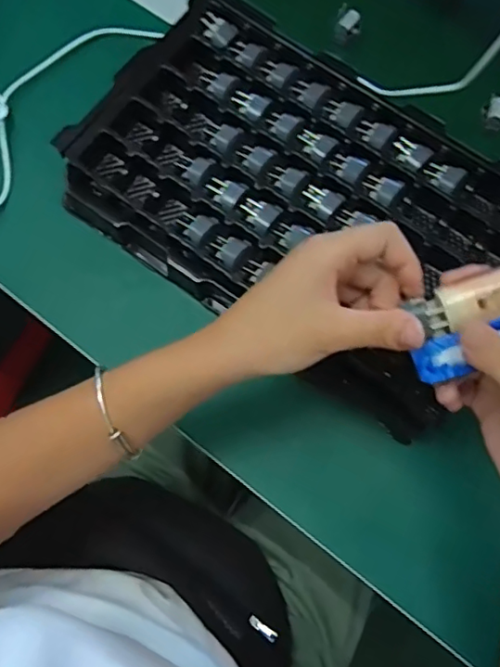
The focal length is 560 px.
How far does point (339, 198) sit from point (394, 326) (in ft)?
0.588

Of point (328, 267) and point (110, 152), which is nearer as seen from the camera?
point (328, 267)

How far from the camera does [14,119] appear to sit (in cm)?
51.9

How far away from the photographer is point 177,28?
0.475 m

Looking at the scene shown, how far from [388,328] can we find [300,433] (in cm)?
20.7

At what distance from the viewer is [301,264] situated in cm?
31.5

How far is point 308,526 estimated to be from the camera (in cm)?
47.0

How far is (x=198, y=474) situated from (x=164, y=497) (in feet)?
0.210

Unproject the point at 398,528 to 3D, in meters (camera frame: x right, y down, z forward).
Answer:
(0.122, 0.160, 0.456)

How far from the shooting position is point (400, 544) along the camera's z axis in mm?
451

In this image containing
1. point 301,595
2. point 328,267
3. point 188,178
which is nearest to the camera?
point 328,267

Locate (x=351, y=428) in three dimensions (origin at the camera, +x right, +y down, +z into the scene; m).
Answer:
(0.087, 0.081, 0.478)

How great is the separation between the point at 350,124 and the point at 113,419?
30.1 cm

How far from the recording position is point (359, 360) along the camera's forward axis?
1.348 feet

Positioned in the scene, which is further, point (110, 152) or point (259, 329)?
point (110, 152)

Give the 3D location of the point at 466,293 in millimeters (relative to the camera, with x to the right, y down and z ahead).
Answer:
(115, -21, 300)

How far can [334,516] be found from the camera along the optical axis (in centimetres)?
47.0

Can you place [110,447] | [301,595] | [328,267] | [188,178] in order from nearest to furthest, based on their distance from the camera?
1. [328,267]
2. [110,447]
3. [188,178]
4. [301,595]

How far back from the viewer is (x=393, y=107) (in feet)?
1.520

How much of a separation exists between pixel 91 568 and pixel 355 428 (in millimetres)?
248

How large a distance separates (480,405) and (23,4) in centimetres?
58.9

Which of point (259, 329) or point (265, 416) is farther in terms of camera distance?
point (265, 416)

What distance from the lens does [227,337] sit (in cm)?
32.0
